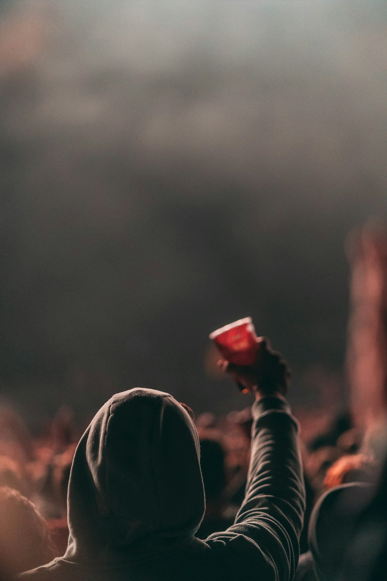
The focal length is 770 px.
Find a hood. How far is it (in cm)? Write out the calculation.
Pixel: (134, 477)
Edges: (103, 557), (168, 394)
Span in the image = √((168 - 103)² + (557 - 394)²) = 175 px
Real span ≈ 30.1 cm
Depth = focal length × real span / span in the image = 770 × 30.1 / 175 = 132.4 cm
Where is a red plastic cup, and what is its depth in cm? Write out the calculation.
Pixel: (237, 341)
Edges: (226, 325), (250, 364)
Span in the image = √((250 - 226)² + (364 - 325)²) = 46 px
Real span ≈ 10.2 cm
Depth = focal length × real span / span in the image = 770 × 10.2 / 46 = 170.7 cm
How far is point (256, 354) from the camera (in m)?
1.650
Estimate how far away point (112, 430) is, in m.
1.320
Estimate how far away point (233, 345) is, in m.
1.689
